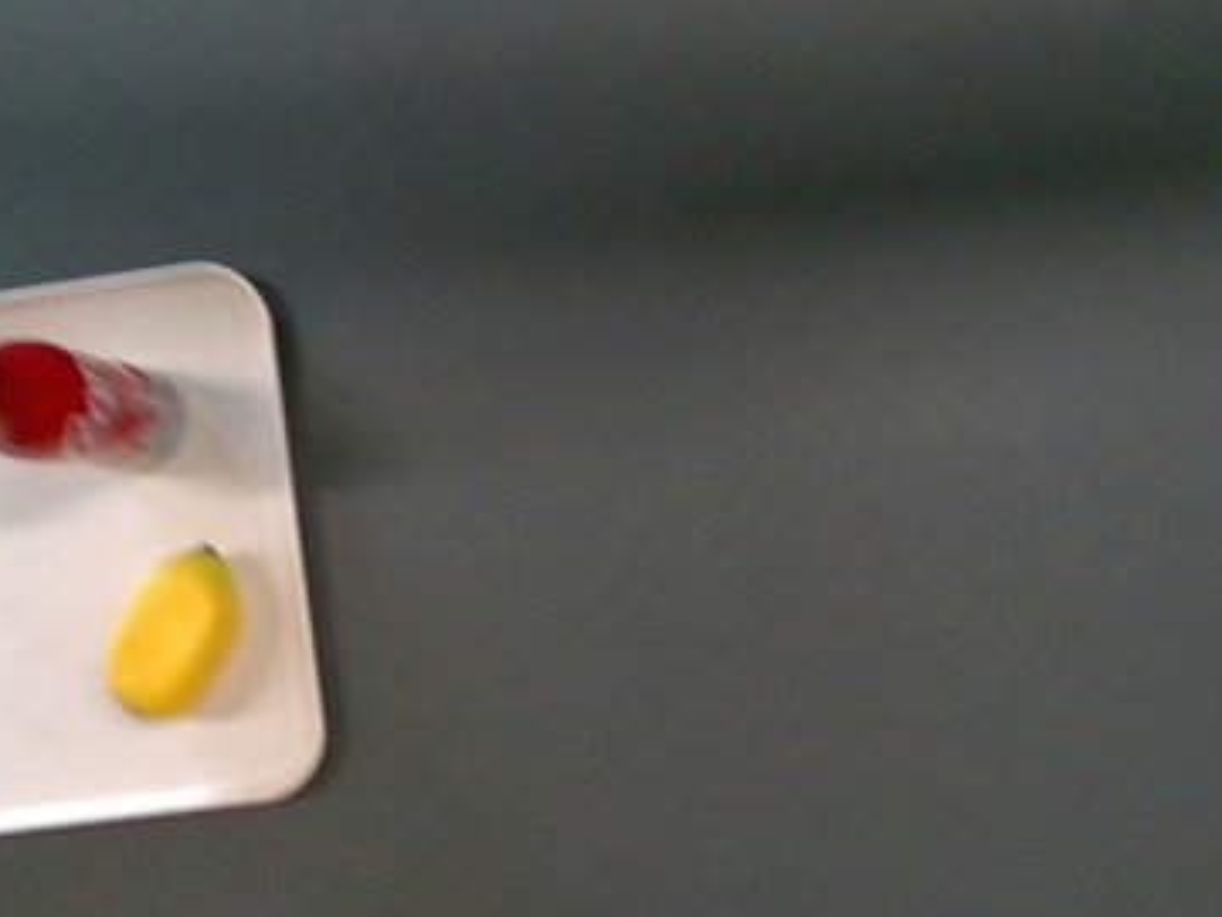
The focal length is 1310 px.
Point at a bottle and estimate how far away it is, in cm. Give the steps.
Position in the image: (25, 395)
Opposite edges: (27, 457), (36, 342)
Size in the image = √((36 - 27)² + (457 - 342)²) = 115 px
Actual size ≈ 4.7 cm
Depth = focal length × actual size / size in the image = 1310 × 4.7 / 115 = 53.5 cm
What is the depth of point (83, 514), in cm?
65.5
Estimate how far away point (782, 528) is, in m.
0.65
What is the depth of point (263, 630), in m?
0.65
